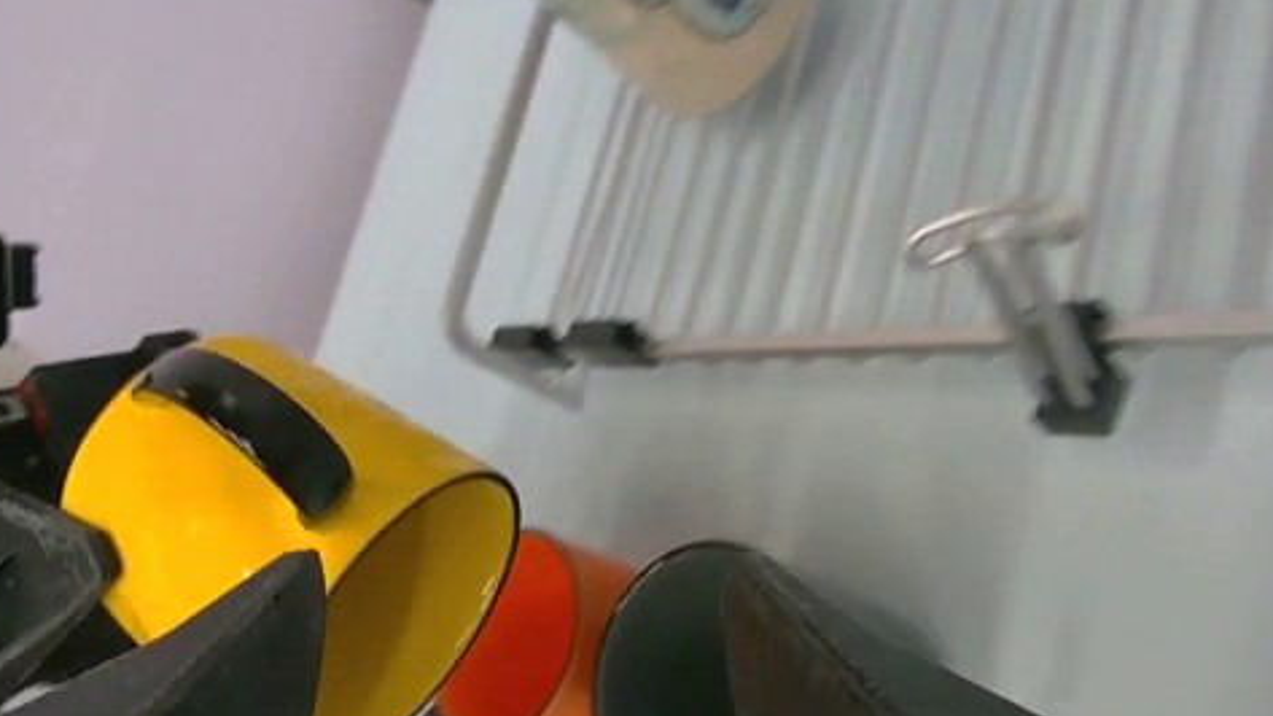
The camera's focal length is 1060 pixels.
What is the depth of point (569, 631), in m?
0.384
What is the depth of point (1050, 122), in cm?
39.4
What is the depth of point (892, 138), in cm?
45.2
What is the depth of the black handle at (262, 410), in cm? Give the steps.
Real span: about 1.5 cm
Edges: (237, 444), (279, 389)
Apparent span = sqrt((279 - 237)^2 + (444 - 389)^2) = 69 px
Depth = focal length * real span / apparent span = 1060 * 1.5 / 69 = 23.0 cm
